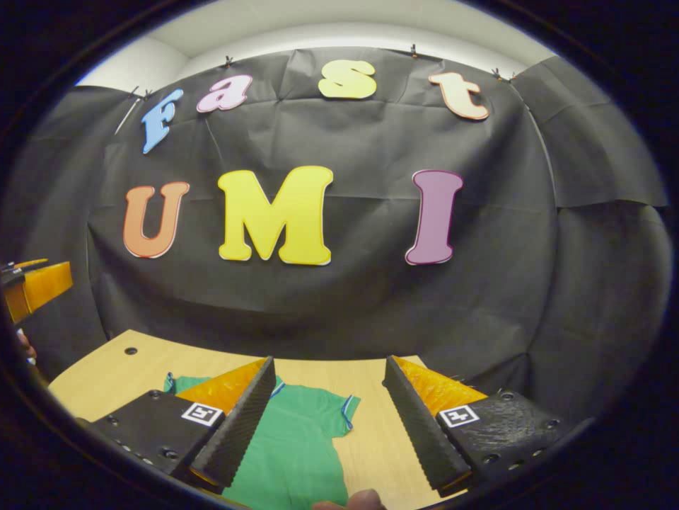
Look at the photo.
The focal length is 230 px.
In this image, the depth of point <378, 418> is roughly 38.6 cm.
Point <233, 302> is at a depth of 64.7 cm.
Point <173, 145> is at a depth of 59.9 cm.
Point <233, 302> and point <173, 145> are 72.1 cm apart.
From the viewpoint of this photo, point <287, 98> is 59.1 cm away.
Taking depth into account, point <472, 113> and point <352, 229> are 70.3 cm apart.
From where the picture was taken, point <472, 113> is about 58.0 cm away.
